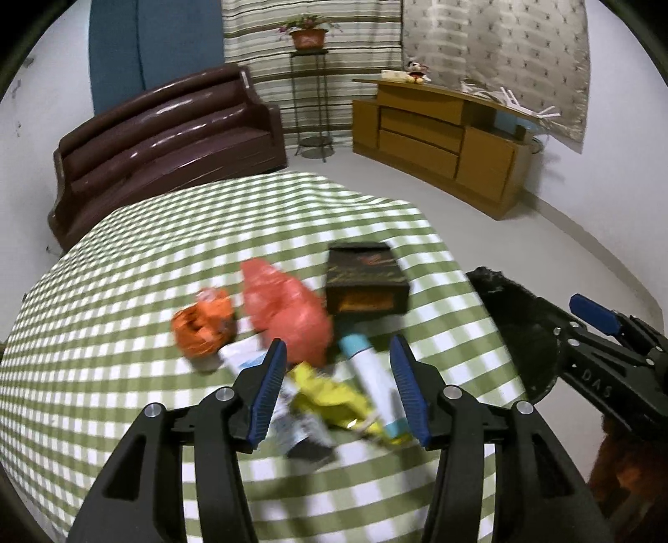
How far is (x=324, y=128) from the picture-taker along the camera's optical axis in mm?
1861

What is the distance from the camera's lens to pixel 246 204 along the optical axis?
34.5 centimetres

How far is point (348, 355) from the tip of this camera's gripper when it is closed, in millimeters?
30

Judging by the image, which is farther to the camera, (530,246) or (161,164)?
(161,164)

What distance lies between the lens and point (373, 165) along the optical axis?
171.6cm

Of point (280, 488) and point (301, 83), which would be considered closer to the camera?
point (280, 488)

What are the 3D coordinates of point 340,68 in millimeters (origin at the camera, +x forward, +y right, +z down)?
(1507, 24, -1674)

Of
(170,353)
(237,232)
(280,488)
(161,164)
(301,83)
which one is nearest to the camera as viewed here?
(280,488)

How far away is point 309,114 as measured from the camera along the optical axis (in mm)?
1725

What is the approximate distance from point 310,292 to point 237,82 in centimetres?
224.6

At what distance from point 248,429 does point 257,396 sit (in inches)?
0.57

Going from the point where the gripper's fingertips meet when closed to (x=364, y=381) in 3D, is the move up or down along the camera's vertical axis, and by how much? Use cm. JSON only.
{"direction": "down", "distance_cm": 2.2}

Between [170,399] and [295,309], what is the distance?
0.388 ft

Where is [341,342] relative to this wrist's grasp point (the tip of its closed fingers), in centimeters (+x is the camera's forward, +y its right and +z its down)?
(3.5, 0.3, 0.6)

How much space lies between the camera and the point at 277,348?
0.106 metres

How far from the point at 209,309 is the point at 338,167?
5.736 feet

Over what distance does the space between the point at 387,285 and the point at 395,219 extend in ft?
0.473

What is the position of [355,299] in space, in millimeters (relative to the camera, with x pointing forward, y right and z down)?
(148, 10, 11)

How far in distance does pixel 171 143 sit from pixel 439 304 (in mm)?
2010

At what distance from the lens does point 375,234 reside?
0.812 ft

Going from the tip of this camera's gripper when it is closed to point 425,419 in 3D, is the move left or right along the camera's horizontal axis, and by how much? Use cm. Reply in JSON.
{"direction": "right", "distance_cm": 2.7}

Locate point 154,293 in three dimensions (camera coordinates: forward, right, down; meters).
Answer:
(0.214, -0.187, 0.013)

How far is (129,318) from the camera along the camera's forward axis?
0.192 meters

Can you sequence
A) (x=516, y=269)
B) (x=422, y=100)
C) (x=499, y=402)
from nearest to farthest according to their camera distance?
(x=499, y=402) < (x=516, y=269) < (x=422, y=100)

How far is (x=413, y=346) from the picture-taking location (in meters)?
0.167

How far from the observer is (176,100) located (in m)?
1.308

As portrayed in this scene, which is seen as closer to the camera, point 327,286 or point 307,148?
point 327,286
